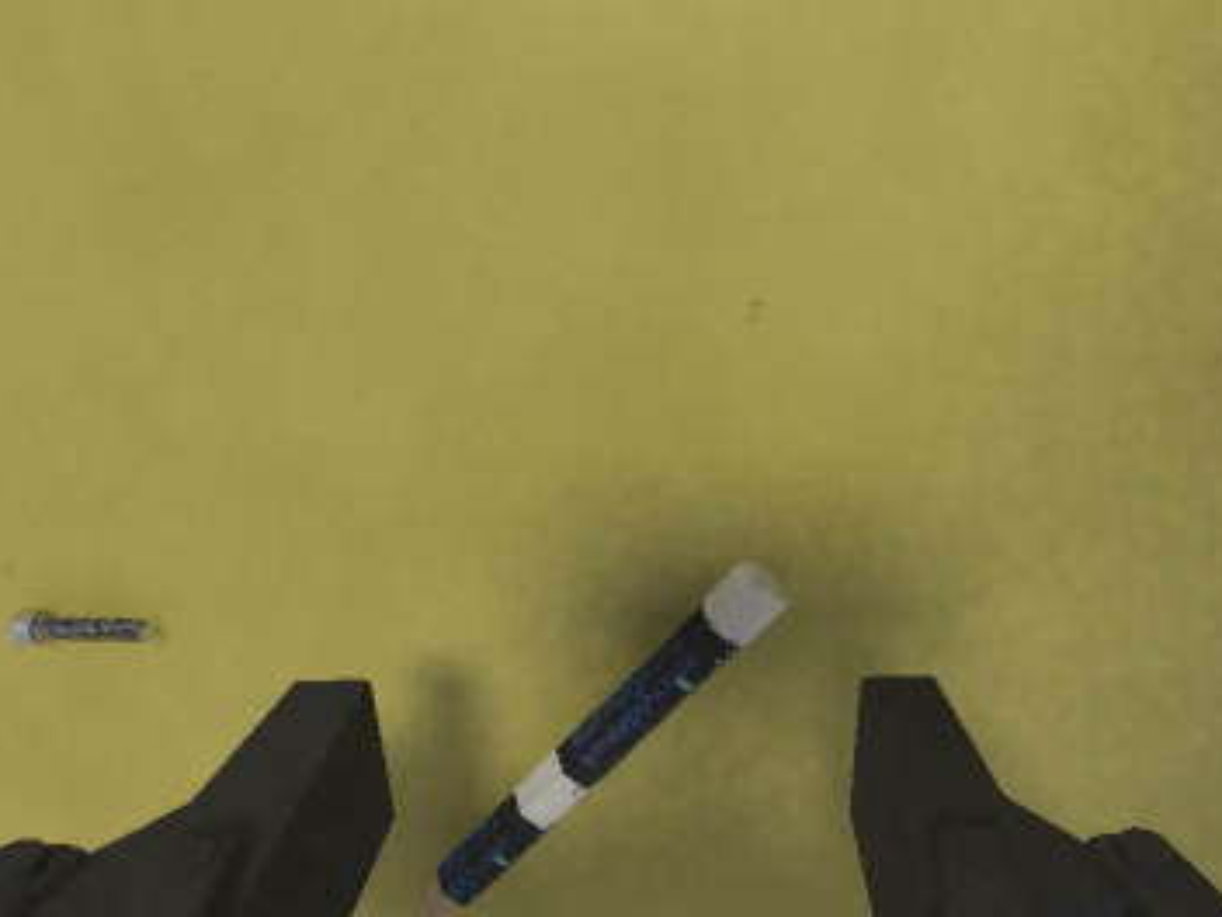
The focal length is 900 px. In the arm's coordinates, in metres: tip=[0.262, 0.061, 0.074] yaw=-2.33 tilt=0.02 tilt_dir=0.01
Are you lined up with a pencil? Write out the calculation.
Pencil: at (602, 741)
Spot straight below the gripper: (642, 599)
Error right in the picture ≈ -0.007 m
Error up in the picture ≈ -0.022 m
Picture right, in the arm's axes = (cos(yaw), sin(yaw)) = (cos(-2.33), sin(-2.33)) = (-0.688, -0.725)
Picture up, in the arm's axes = (-sin(yaw), cos(yaw)) = (0.725, -0.688)
Move = error right · picture right + error up · picture up = -0.007 · (-0.688, -0.725) + (-0.022) · (0.725, -0.688) = (-0.011, 0.020) m
Goal = tip + move = (0.262, 0.061) + (-0.011, 0.020) = (0.251, 0.081) m
Distance to move = √((-0.011)² + 0.020²) = 0.023 m
Lined up (within 0.02 m)? 0.023 ≥ 0.02, so no
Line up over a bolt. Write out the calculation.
Bolt: at (95, 630)
Spot straight below the gripper: (642, 599)
Error right in the picture ≈ -0.091 m
Error up in the picture ≈ -0.003 m
Picture right, in the arm's axes = (cos(yaw), sin(yaw)) = (cos(-2.33), sin(-2.33)) = (-0.688, -0.725)
Picture up, in the arm's axes = (-sin(yaw), cos(yaw)) = (0.725, -0.688)
Move = error right · picture right + error up · picture up = -0.091 · (-0.688, -0.725) + (-0.003) · (0.725, -0.688) = (0.060, 0.068) m
Goal = tip + move = (0.262, 0.061) + (0.060, 0.068) = (0.322, 0.129) m
Distance to move = √(0.060² + 0.068²) = 0.091 m
Lined up to begin with (within 0.02 m)? 0.091 ≥ 0.02, so no
